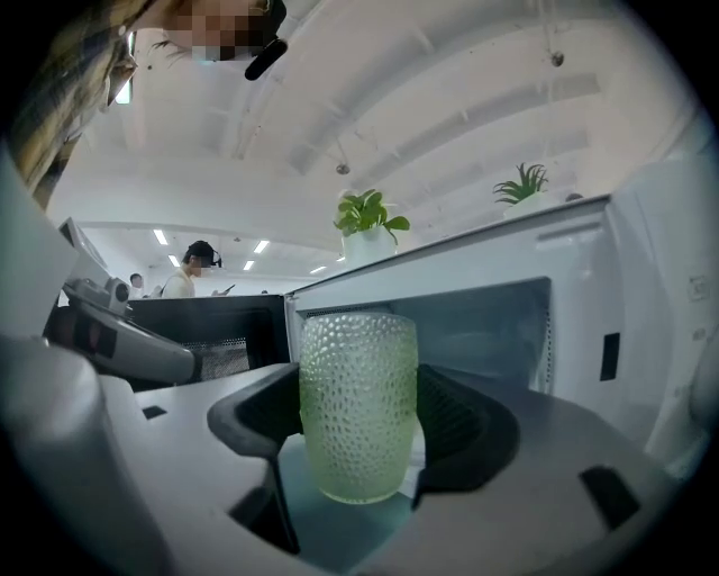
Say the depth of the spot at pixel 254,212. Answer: 2.35m
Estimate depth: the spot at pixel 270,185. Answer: 2.49m
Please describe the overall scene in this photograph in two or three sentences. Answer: A gripper with dark pads holds a pale green, textured glass in front of an open white microwave, on top of which stand potted plants. The setting is a large, bright indoor space with a white ceiling and overhead lights. A person wearing dark headgear is visible in the background, and part of another person in a plaid garment appears at the upper left.
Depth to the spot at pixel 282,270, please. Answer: 5.53m
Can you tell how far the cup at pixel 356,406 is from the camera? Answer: 0.07m
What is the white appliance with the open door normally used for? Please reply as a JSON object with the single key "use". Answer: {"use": "heating or cooking food and drinks"}
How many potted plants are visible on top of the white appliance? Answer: There are two potted plants on top of the appliance.
